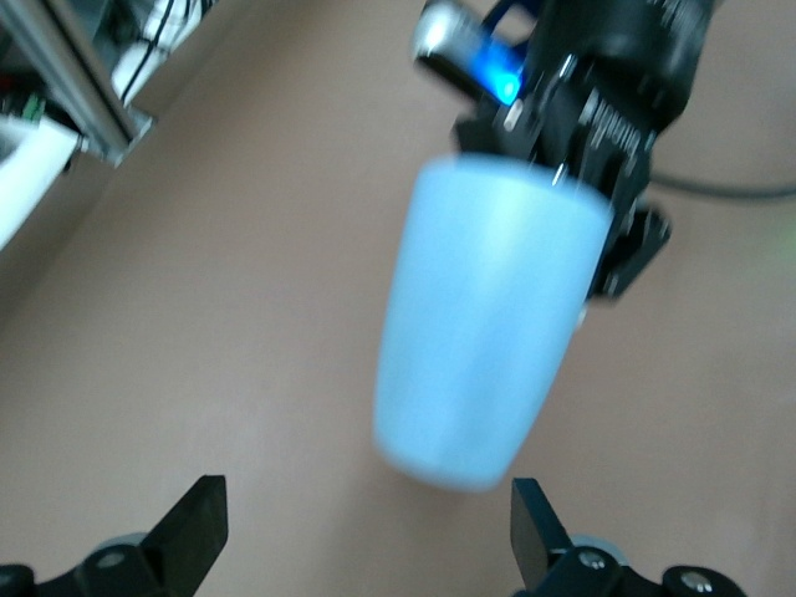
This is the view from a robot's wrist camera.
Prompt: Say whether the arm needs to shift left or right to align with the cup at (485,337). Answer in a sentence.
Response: Relative to the end effector, the cup at (485,337) falls on the right.

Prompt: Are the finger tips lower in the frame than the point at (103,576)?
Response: No.

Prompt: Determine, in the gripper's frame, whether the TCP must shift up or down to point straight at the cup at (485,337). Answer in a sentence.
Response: For pointing at the cup at (485,337), the required vertical shift in the end effector's frame is up.

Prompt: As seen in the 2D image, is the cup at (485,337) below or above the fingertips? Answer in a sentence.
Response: In the 2D image, the cup at (485,337) is above the fingertips.

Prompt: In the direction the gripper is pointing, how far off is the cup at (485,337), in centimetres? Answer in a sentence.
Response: The forward distance from the fingertips along the gripper's axis to the cup at (485,337) is 2.1 cm.

